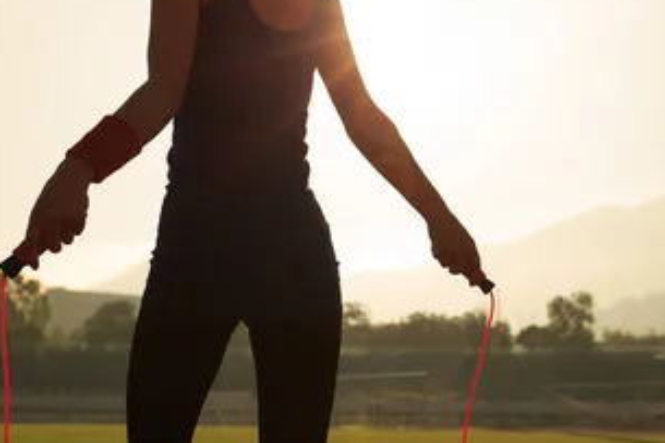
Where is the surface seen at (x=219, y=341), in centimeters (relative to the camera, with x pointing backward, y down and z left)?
(-327, 30, 28)

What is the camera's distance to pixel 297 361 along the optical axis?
11.0ft

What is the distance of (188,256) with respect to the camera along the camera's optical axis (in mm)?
3219

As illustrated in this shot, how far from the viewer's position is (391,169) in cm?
362

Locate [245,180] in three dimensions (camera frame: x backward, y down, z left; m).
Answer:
(-3.27, -0.10, 0.21)

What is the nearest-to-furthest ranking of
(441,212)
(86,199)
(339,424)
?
(86,199), (441,212), (339,424)

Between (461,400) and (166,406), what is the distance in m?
61.1

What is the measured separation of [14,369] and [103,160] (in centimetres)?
7907

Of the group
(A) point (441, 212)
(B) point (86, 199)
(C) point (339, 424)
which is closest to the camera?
(B) point (86, 199)

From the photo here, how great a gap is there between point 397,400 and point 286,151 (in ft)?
175

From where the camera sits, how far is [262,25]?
3277 millimetres

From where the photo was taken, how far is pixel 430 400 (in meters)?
57.6

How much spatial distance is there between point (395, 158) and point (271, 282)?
568 mm

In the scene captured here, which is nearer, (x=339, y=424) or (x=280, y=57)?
(x=280, y=57)

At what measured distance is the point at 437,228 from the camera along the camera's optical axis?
3583mm

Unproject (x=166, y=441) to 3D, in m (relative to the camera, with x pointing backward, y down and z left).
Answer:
(-3.24, 0.54, 0.41)

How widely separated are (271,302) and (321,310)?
14cm

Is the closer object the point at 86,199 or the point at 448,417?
the point at 86,199

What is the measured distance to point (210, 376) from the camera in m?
3.26

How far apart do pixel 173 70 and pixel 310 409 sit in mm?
933

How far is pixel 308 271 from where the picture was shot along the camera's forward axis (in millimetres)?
3329

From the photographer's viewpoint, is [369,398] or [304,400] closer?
[304,400]

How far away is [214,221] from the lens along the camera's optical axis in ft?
10.6
